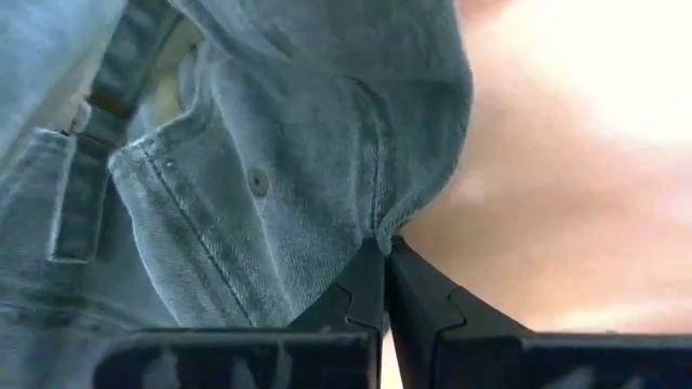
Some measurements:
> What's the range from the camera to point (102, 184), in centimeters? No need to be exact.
The camera is 16 centimeters from point (102, 184).
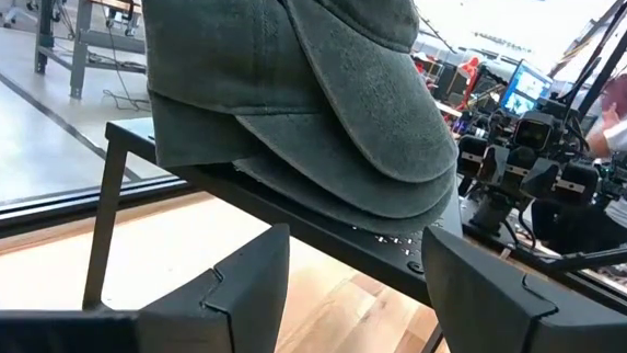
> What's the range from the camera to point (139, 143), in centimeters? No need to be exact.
The camera is 22 centimeters from point (139, 143).
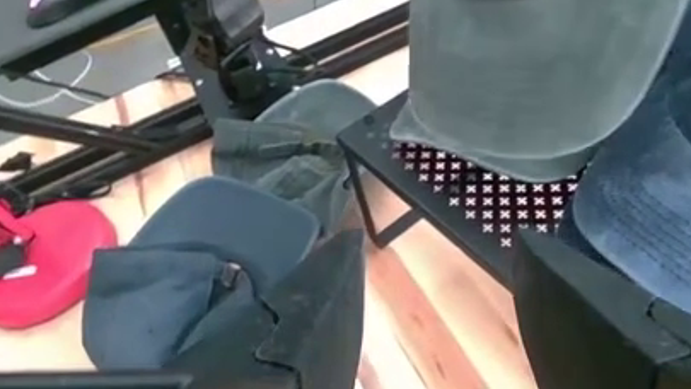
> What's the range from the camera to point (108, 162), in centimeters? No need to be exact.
The camera is 72 centimeters from point (108, 162).
